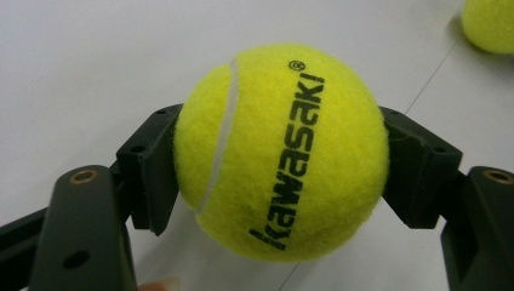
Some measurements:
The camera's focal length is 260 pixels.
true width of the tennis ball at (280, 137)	6.4 cm
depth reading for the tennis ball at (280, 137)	6.7 cm
